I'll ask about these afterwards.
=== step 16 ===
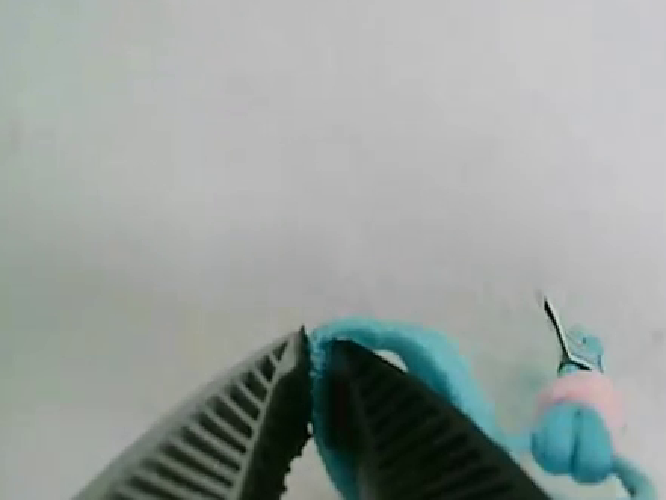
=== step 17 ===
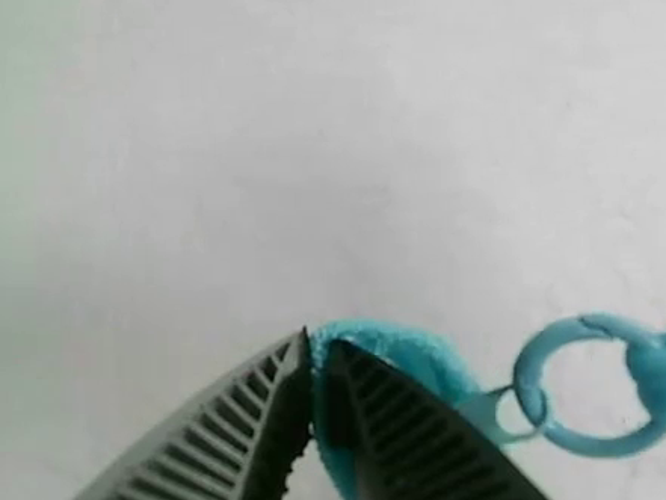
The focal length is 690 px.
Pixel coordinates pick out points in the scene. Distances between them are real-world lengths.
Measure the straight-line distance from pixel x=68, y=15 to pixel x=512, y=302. 229 millimeters.
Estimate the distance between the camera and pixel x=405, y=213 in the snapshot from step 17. 296 millimeters.
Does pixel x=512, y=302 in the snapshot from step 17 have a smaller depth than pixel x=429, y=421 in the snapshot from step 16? No.
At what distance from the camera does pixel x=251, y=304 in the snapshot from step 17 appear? 291 millimeters.
